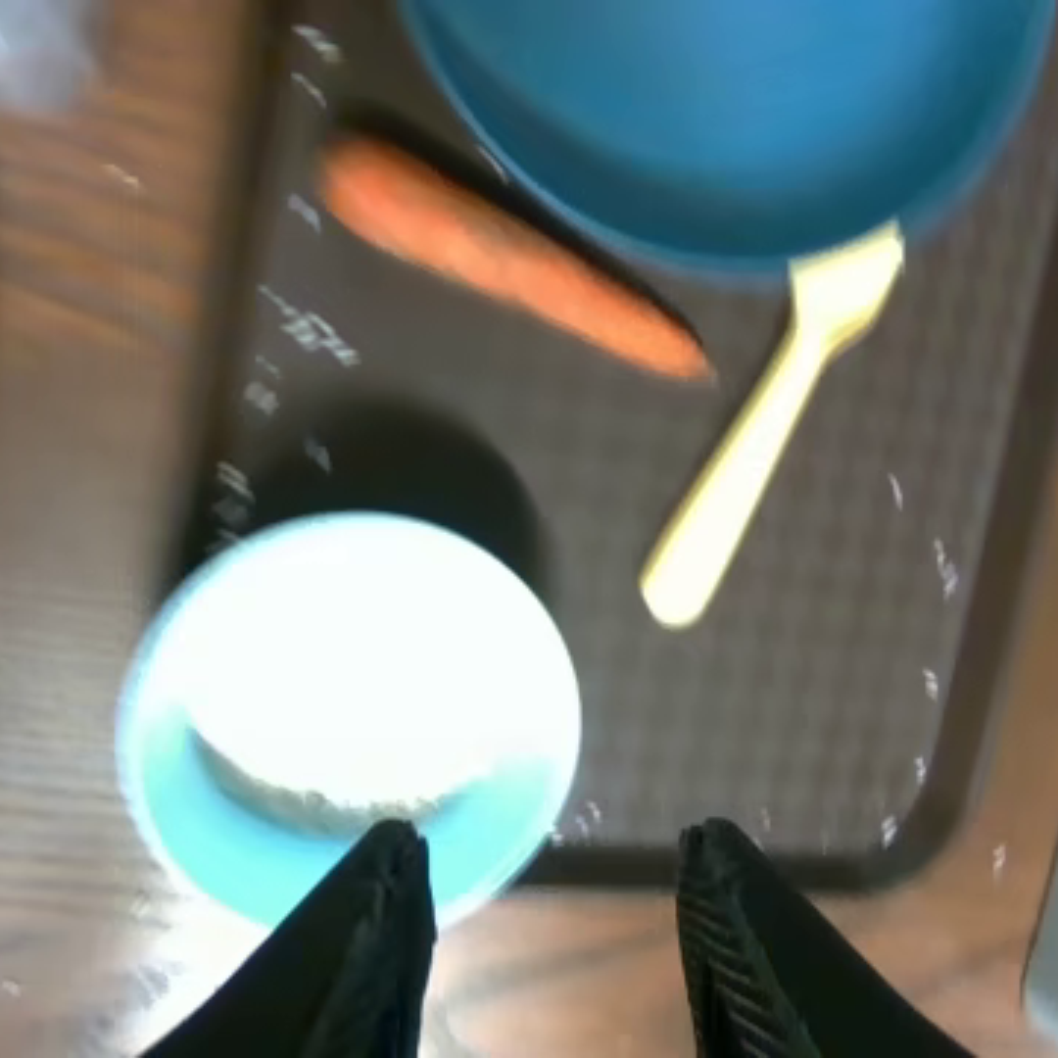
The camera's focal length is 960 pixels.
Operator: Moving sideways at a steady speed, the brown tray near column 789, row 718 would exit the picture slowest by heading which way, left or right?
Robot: Left.
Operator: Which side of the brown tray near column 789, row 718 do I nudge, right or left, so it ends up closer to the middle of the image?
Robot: Right.
